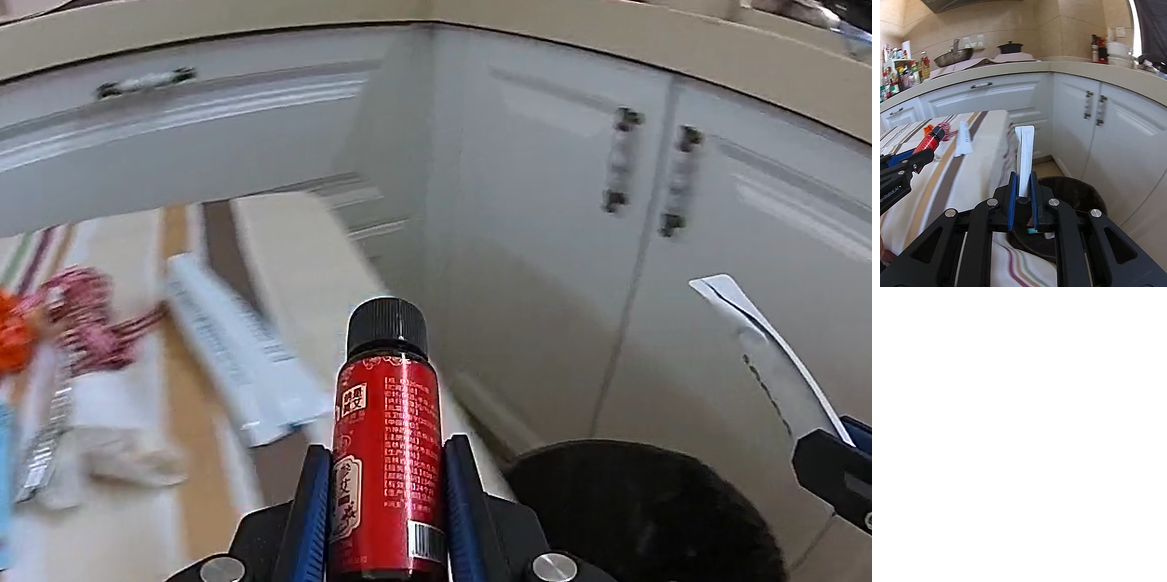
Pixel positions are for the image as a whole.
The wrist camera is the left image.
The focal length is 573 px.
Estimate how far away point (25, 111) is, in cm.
52.1
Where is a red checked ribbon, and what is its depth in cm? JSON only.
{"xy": [93, 318], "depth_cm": 27.3}
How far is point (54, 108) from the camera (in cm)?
54.1
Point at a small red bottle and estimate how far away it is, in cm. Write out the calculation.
Position in the image: (386, 439)
Edge pixels: (331, 454), (442, 454)
Apparent size = 442 − 331 = 111 px
True size ≈ 2.2 cm
Distance from the camera = focal length × true size ÷ apparent size = 573 × 2.2 ÷ 111 = 11.4 cm
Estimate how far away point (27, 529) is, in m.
0.184
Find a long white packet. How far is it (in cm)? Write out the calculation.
Position in the image: (239, 366)
Edge pixels: (201, 363), (269, 325)
Apparent size = √((269 − 201)² + (363 − 325)²) = 78 px
True size ≈ 3.8 cm
Distance from the camera = focal length × true size ÷ apparent size = 573 × 3.8 ÷ 78 = 27.9 cm
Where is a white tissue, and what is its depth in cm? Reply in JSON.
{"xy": [108, 454], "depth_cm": 19.9}
